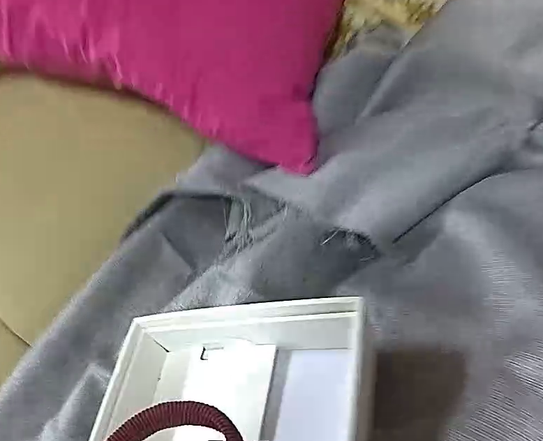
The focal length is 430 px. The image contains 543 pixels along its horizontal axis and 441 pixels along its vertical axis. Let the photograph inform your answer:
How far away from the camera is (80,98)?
0.333 meters

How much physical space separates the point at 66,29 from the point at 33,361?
24.3 centimetres

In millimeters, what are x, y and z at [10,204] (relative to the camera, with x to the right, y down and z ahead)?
(-203, -24, 298)

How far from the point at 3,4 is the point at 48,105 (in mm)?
105

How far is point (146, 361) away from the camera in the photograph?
0.769ft

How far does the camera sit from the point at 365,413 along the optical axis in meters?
0.168

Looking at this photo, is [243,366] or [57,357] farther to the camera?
[57,357]

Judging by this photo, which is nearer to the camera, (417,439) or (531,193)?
(417,439)

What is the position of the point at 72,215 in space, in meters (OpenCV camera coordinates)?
(-0.152, -0.010, 0.310)

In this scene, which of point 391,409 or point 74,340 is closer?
point 391,409

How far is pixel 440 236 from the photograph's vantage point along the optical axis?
10.51 inches

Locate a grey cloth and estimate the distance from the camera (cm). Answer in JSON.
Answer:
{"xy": [539, 296], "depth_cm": 19.3}

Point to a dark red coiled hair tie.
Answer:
[149,428]

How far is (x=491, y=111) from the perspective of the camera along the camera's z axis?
0.308 metres

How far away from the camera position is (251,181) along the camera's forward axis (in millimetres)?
302

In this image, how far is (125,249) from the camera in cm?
30.6

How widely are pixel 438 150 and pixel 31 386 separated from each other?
34.3cm

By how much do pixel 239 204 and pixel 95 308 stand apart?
0.129 meters

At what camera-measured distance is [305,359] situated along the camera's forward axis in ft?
0.720
